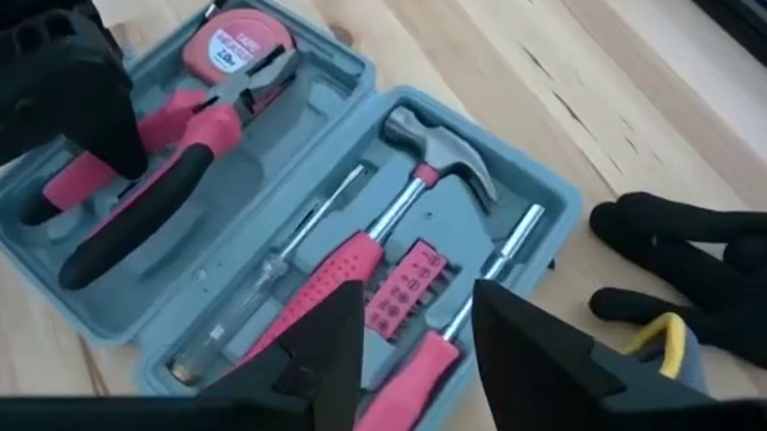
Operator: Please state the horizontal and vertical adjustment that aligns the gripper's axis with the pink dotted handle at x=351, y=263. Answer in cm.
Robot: 2.1 left; 4.7 down
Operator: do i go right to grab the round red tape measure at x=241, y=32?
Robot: No
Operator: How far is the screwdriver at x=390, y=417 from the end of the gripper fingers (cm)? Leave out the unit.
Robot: 11.8
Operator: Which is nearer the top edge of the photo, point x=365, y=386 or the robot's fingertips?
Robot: The robot's fingertips
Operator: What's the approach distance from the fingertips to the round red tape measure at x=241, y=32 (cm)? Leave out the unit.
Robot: 20.9
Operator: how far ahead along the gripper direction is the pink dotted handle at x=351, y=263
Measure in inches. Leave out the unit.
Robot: 4.5
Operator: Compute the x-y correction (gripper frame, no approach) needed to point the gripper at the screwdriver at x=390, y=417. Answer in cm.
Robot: 0.2 left; 9.7 down
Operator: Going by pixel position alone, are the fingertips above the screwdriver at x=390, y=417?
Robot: Yes
